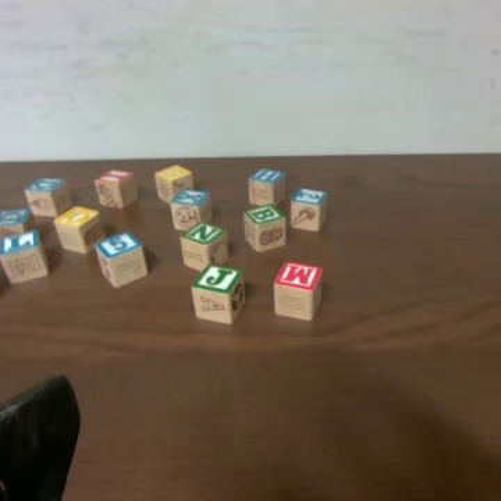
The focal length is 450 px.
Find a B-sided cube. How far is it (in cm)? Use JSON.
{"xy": [219, 287], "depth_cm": 32.7}
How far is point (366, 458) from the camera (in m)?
0.250
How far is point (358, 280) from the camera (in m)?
0.383
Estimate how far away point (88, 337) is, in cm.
32.8
